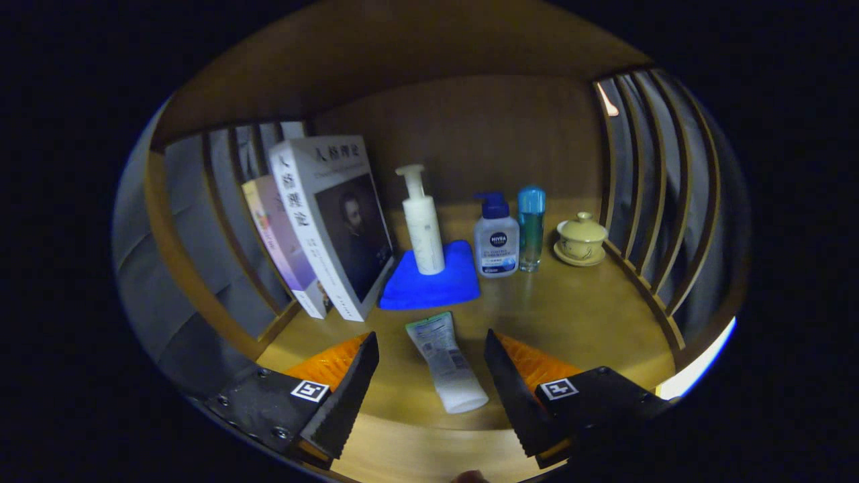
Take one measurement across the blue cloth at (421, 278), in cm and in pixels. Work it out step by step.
Physical size ≈ 13.2 cm
Edges: (385, 286), (474, 268)
Size in pixels = √((474 − 385)² + (286 − 268)²) = 91 px
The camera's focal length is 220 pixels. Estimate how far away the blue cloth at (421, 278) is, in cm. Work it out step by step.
Depth = focal length × physical size ÷ size in pixels = 220 × 13.2 ÷ 91 = 31.9 cm
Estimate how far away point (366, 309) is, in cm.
28.4
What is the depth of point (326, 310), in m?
0.294
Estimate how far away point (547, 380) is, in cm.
7.6
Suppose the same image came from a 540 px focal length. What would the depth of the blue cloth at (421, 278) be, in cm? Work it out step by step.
Depth = focal length × physical size ÷ size in pixels = 540 × 13.2 ÷ 91 = 78.3 cm
